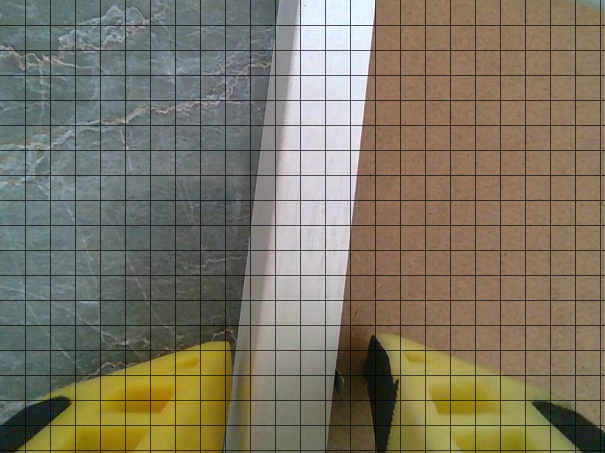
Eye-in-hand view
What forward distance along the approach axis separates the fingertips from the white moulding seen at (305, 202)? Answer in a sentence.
Ignoring sideways offset, the white moulding seen at (305, 202) is ahead of the fingertips along the tool axis by 0.6 centimeters.
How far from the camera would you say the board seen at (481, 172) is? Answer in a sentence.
The picture puts the board seen at (481, 172) at a depth of 11.5 centimeters.
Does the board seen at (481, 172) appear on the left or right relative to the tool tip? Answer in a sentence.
The lateral correction needed for the board seen at (481, 172) is to the right.
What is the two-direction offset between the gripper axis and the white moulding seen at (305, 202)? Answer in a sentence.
The planar move that aligns the end effector with the white moulding seen at (305, 202) is 0.1 centimeters to the right and 3.8 centimeters up.
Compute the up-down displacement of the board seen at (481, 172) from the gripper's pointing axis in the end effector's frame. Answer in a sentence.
The TCP, moving up or down in the tool frame to center on the board seen at (481, 172), needs to go 3.3 centimeters up.
